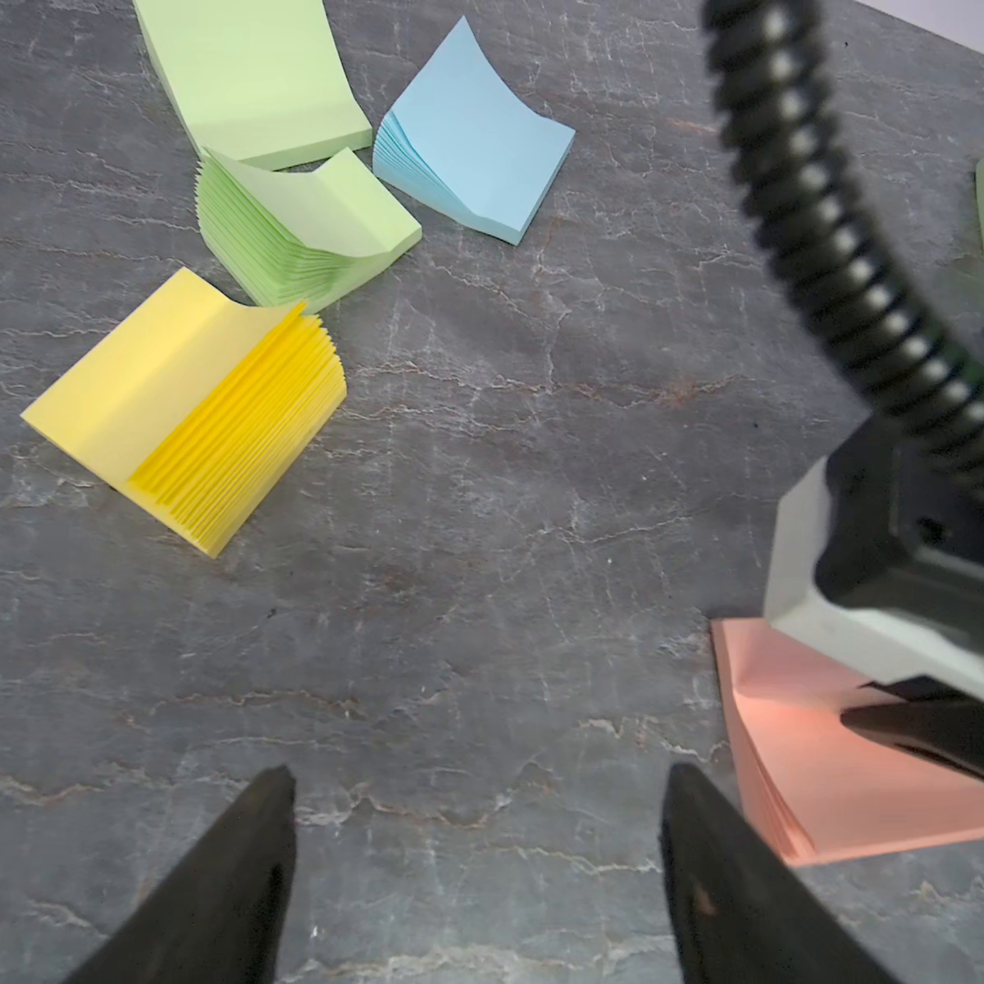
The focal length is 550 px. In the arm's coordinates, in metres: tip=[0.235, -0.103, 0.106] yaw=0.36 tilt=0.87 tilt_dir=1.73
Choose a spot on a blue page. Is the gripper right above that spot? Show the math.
Blue page: at (495, 148)
Where the gripper would land: (401, 762)
Gap right in the picture ≈ 0.034 m
Gap up in the picture ≈ 0.251 m
Picture right, in the arm's axes = (cos(yaw), sin(yaw)) = (cos(0.36), sin(0.36)) = (0.936, 0.352)
Picture up, in the arm's axes = (-sin(yaw), cos(yaw)) = (-0.352, 0.936)
Move = gap right × picture right + gap up × picture up = 0.034 × (0.936, 0.352) + 0.251 × (-0.352, 0.936) = (-0.057, 0.247) m
Target = tip + move = (0.235, -0.103) + (-0.057, 0.247) = (0.178, 0.144) m
Distance to move = √((-0.057)² + 0.247²) = 0.253 m
Lined up (within 0.02 m)? 0.253 ≥ 0.02, so no
